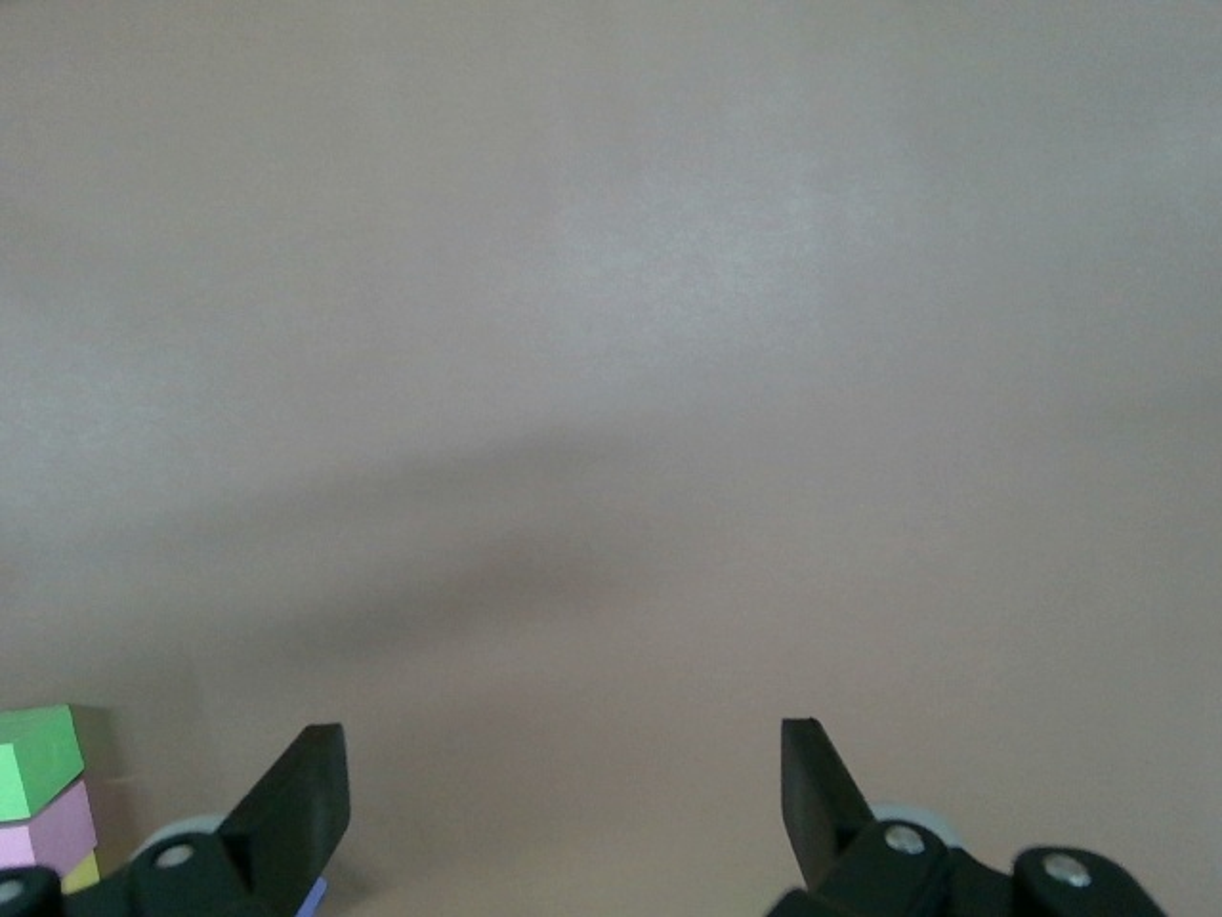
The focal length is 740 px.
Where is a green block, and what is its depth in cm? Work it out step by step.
Location: (41, 749)
Opposite edges: (42, 707), (42, 807)
Size in the image = 807 − 707 = 100 px
Physical size ≈ 7.9 cm
Depth = focal length × physical size / size in the image = 740 × 7.9 / 100 = 58.5 cm
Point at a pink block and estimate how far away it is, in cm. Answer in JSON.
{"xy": [58, 839], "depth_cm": 57.3}
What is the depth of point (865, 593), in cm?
60.7
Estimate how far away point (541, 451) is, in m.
0.58
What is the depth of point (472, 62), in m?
0.54
